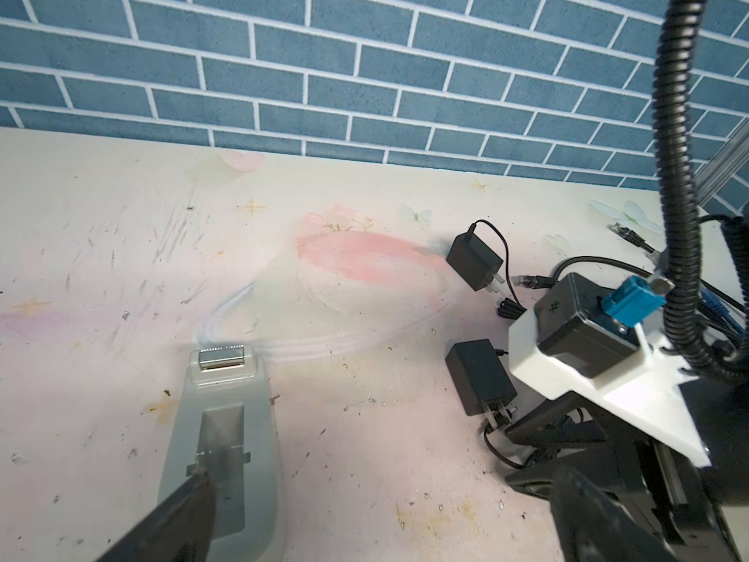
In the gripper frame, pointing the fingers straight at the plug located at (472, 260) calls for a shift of 3.9 inches to the right and 1.9 inches down.
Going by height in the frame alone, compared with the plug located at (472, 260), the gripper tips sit lower.
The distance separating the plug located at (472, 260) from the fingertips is 11.3 inches.
